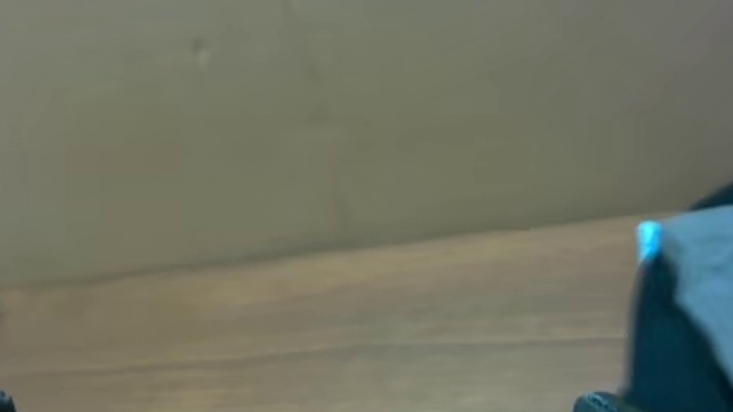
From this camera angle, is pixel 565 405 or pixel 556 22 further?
pixel 556 22

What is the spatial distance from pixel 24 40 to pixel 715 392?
0.66 m

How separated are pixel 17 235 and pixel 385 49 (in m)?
0.51

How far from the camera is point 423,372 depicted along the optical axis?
484 millimetres

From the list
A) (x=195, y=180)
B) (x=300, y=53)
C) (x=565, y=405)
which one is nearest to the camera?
(x=565, y=405)

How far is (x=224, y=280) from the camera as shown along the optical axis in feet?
2.15

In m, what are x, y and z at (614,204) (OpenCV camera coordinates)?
(0.249, -0.002, 0.633)

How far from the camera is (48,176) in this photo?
25.44 inches

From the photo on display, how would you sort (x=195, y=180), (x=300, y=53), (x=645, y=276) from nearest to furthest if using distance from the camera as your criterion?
1. (x=645, y=276)
2. (x=300, y=53)
3. (x=195, y=180)

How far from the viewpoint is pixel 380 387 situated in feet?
1.57

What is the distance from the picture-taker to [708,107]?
581mm

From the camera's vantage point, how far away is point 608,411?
8.9 cm

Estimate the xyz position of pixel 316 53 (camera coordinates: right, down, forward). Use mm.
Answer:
(-50, -147, 567)

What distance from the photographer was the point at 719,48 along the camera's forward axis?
1.821 ft

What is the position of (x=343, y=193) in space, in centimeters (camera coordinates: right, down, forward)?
(-2.7, -1.4, 64.2)

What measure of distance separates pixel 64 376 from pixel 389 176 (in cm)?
39.0

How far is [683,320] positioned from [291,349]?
1.019 feet

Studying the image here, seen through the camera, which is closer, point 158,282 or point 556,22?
point 556,22

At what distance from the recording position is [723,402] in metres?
0.38

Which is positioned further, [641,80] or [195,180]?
[195,180]

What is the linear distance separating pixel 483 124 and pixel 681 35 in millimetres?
181

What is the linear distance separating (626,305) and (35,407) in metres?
0.54

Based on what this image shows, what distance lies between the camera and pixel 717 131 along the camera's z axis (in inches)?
23.35
